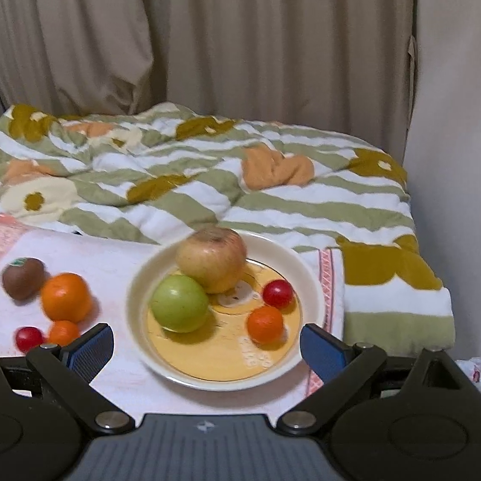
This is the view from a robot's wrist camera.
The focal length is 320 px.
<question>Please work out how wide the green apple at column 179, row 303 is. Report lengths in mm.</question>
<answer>53</answer>
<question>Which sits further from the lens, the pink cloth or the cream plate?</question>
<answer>pink cloth</answer>
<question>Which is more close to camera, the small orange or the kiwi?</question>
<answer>small orange</answer>
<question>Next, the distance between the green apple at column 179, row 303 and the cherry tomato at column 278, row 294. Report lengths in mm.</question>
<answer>101</answer>
